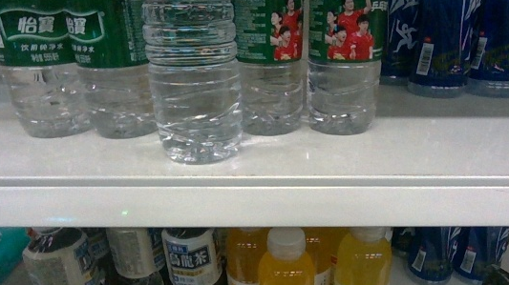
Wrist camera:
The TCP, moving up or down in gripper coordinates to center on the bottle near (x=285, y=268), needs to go 19.7 cm down.
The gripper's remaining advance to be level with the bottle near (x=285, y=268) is 23.3 cm.
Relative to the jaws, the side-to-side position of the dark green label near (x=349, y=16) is 3.6 cm right.
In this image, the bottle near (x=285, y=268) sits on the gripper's left.
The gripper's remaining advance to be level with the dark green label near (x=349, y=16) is 24.4 cm.
